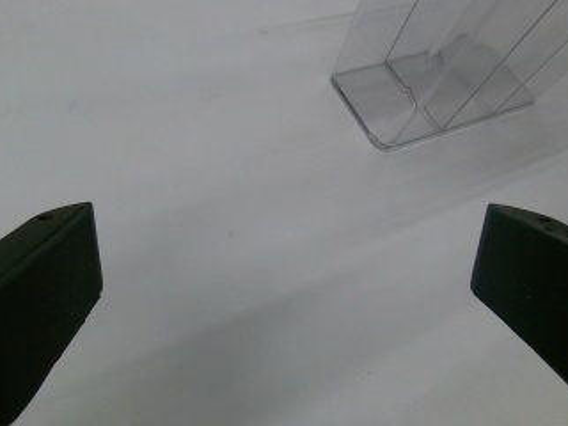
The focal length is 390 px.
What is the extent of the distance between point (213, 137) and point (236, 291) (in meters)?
0.08

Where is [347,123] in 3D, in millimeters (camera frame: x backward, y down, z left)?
(-217, -50, -35)

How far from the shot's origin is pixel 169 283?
0.509 ft

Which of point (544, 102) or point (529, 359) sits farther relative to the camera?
point (544, 102)

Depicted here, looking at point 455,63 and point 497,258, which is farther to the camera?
point 455,63

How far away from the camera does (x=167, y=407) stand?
0.441 feet

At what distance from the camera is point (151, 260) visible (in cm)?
15.8

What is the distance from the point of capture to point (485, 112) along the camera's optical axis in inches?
9.14

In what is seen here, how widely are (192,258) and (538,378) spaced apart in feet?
0.51

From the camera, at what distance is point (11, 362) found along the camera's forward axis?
0.06 m

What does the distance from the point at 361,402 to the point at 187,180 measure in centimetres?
12.0

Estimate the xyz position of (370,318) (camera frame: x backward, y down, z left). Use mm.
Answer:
(-166, 45, -36)

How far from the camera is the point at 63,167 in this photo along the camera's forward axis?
0.555 feet

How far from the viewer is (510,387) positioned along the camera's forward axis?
0.17 m

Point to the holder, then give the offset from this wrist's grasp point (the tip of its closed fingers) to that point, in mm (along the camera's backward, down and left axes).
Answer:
(444, 80), offset (-66, -68, -70)

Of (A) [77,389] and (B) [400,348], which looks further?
(B) [400,348]

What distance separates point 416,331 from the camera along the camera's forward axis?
0.17 meters

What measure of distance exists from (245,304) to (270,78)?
0.13 m
